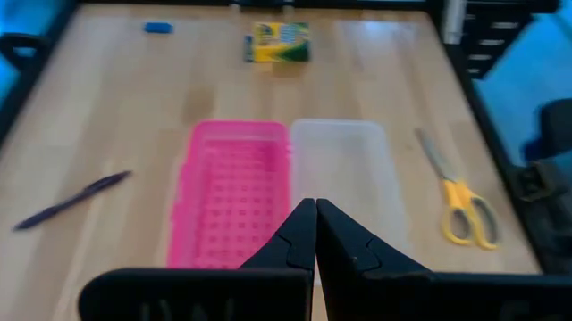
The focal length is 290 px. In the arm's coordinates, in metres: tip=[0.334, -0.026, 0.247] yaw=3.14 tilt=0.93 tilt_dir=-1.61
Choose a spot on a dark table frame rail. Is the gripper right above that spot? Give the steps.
Dark table frame rail: at (555, 263)
Going straight down, the gripper lands at: (289, 305)
Error right in the image: about 0.336 m
Error up in the image: about 0.048 m
Image right, in the arm's axes = (cos(yaw), sin(yaw)) = (cos(3.14), sin(3.14)) = (-1.000, 0.002)
Image up, in the arm's axes = (-sin(yaw), cos(yaw)) = (-0.002, -1.000)
Move = error right * image right + error up * image up = 0.336 * (-1.000, 0.002) + 0.048 * (-0.002, -1.000) = (-0.336, -0.047) m
Target = tip + move = (0.334, -0.026) + (-0.336, -0.047) = (-0.002, -0.073) m
Length of the move = sqrt((-0.336)^2 + (-0.047)^2) = 0.339 m
Lined up (within 0.02 m)? 0.339 >= 0.02, so no
